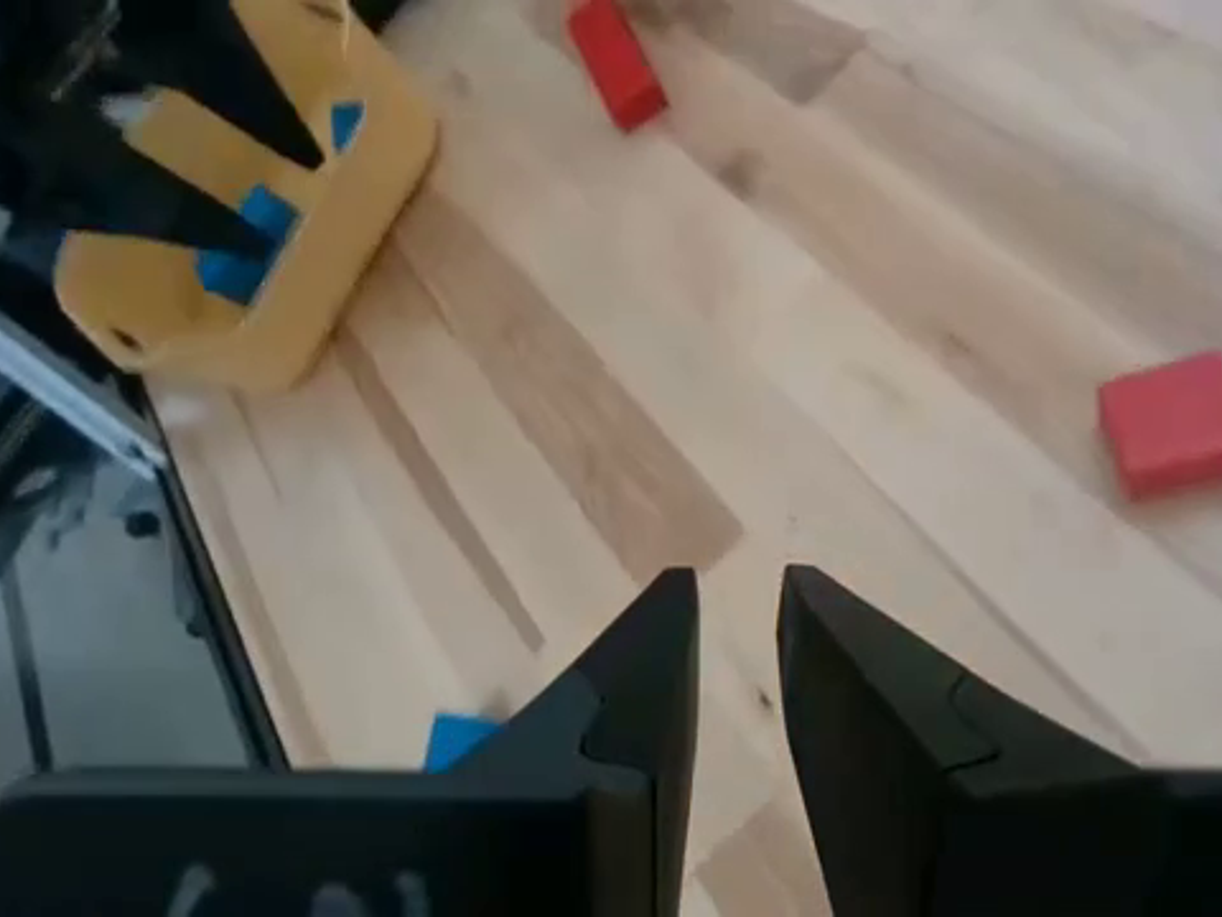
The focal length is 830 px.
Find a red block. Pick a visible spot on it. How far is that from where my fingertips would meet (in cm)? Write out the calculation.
Where the fingertips would meet: pixel (740, 605), depth ~ 10.9 cm
Red block: pixel (1174, 421), depth ~ 21.8 cm
Ahead = object depth - fingertip depth = 21.8 - 10.9 = 10.9 cm
Right of the fingertips ~ 12.6 cm
Down from the fingertips ~ -3.0 cm
Distance = sqrt(ahead**2 + right**2 + down**2) = sqrt(10.9**2 + 12.6**2 + (-3.0)**2) = 16.9 cm
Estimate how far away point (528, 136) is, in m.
0.415
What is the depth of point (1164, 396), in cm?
22.1
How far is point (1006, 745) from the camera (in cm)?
6.2
